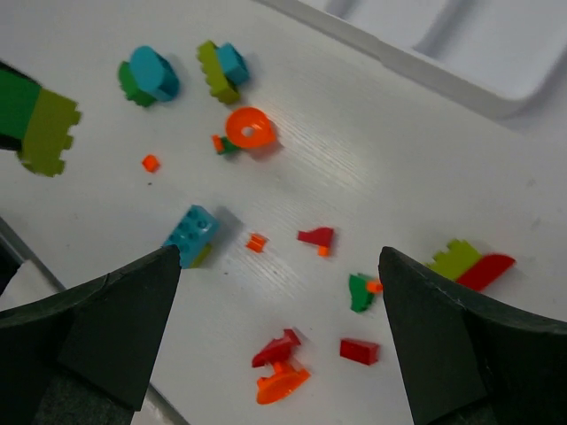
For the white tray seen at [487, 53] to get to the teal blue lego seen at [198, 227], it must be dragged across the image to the left.
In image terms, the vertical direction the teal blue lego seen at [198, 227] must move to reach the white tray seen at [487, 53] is up.
